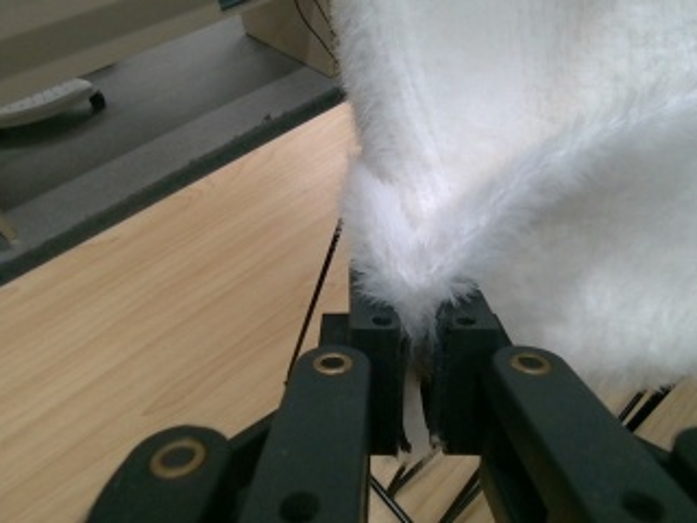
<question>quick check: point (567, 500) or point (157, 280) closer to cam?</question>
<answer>Point (567, 500)</answer>
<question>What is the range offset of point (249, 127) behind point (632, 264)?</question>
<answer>Approx. 140.6cm</answer>
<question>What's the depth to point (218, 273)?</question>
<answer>Approx. 37.8cm</answer>
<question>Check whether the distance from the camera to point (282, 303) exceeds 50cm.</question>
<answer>No</answer>
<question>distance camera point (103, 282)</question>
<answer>Approx. 37.9cm</answer>
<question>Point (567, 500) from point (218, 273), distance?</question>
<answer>Approx. 35.2cm</answer>
